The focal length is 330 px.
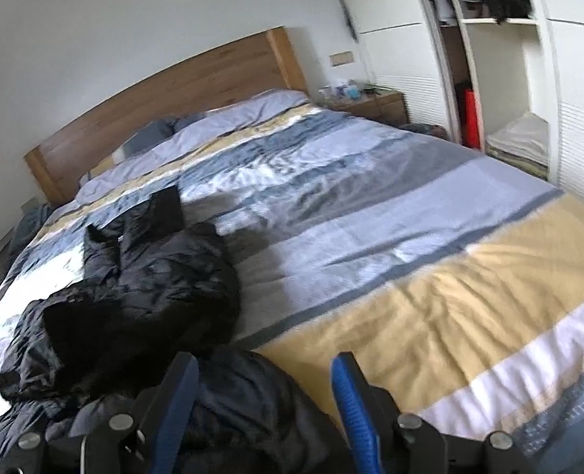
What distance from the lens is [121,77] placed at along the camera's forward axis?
163.5cm

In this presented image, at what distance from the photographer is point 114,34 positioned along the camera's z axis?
1.500m

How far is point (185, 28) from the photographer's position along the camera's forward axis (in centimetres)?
162.6

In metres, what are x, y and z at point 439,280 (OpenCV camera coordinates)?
(0.195, 0.052, 0.396)

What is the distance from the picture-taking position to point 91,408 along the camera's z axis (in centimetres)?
28.2

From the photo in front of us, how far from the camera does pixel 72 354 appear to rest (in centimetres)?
31.3

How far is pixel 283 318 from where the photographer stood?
421mm

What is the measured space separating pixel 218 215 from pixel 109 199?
3.122ft

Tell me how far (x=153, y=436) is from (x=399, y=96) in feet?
6.845

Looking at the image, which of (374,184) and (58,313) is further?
(374,184)

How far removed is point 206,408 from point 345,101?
190.0cm

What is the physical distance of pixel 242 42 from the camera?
1737 mm

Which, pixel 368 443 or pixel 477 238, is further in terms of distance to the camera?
pixel 477 238

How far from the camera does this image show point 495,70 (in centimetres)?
126.0

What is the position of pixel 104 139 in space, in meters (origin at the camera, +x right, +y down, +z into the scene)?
(-1.144, -0.647, 1.732)

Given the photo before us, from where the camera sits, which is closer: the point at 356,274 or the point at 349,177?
the point at 356,274

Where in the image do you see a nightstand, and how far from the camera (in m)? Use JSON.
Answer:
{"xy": [375, 105], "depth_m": 1.797}

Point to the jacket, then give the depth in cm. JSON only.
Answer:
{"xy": [142, 299], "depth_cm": 39.8}

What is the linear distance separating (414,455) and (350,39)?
7.809 feet
